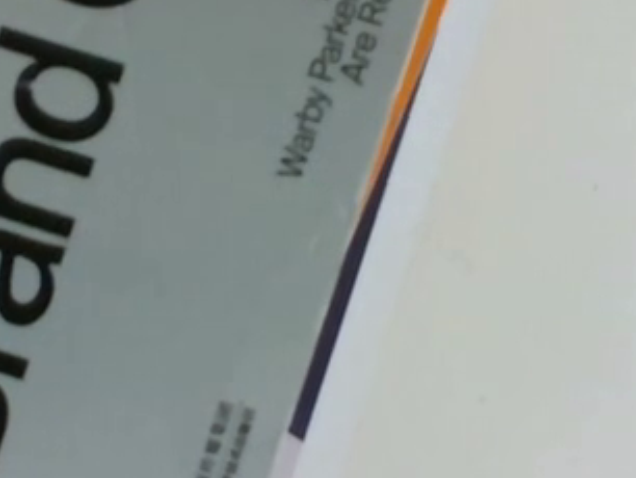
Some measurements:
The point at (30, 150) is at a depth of 212 mm.
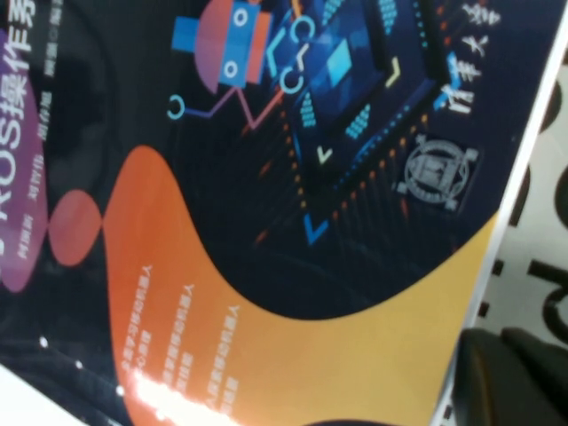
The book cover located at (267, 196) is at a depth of 143 mm.
